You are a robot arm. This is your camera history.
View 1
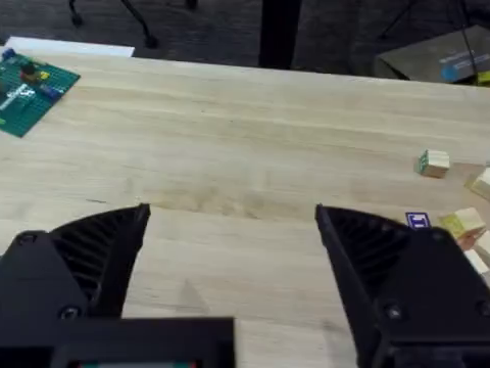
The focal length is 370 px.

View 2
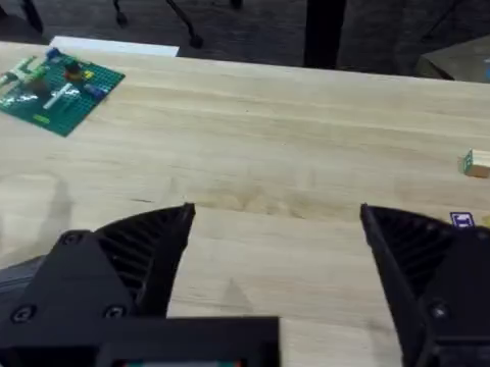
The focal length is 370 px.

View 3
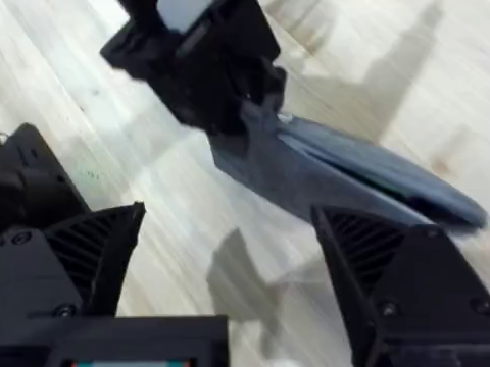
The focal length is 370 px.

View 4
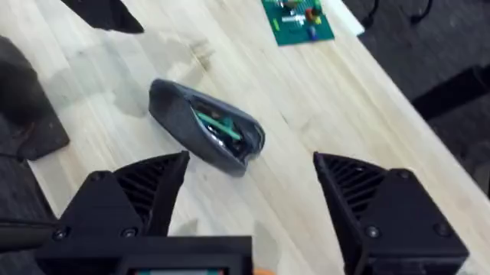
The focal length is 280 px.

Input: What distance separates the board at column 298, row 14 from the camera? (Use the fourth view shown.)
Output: 0.708 meters
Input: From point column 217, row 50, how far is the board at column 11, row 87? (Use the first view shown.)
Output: 1.630 meters
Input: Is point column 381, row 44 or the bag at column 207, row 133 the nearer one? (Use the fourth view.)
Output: the bag at column 207, row 133
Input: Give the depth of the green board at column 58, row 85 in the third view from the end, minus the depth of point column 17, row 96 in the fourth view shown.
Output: 0.199 meters
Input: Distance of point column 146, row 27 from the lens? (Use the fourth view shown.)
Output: 0.610 meters
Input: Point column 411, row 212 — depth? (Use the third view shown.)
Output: 0.260 meters
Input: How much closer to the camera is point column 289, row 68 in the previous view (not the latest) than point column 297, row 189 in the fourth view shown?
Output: 0.179 meters
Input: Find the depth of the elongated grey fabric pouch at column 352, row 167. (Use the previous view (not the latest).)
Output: 0.267 meters
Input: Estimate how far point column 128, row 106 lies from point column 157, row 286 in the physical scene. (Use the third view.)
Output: 0.204 meters
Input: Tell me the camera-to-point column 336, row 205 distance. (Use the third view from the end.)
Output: 0.530 meters
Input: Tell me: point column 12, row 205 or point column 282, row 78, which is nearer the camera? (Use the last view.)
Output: point column 282, row 78
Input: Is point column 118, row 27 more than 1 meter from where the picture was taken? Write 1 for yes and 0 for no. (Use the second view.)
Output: 1
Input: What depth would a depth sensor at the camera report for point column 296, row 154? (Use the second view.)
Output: 0.585 meters
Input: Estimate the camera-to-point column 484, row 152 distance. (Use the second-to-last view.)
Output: 0.331 meters
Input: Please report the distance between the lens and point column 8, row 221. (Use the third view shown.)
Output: 0.334 meters
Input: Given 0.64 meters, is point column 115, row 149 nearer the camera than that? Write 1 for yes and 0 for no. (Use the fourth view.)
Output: 1
